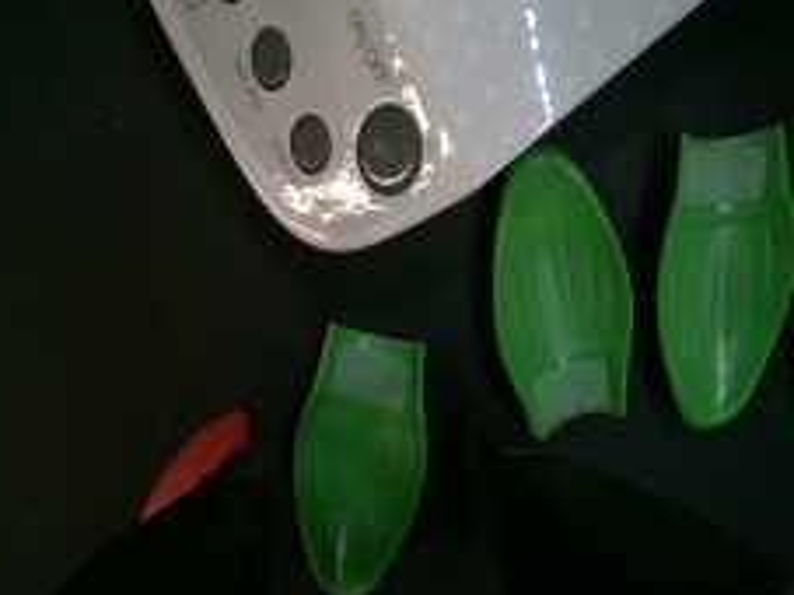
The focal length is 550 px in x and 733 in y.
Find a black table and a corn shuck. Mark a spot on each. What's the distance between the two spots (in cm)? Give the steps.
Black table: pixel (40, 323), depth ~ 14.0 cm
Corn shuck: pixel (365, 463), depth ~ 13.5 cm
Gap across the image ~ 8.7 cm
Depth gap = 14.0 - 13.5 = 0.5 cm
Straight-line distance = sqrt(gap across the image**2 + depth gap**2) = sqrt(8.7**2 + 0.5**2) = 8.7 cm
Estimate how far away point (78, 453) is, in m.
0.144
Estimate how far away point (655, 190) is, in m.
0.134
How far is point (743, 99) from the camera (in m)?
0.132
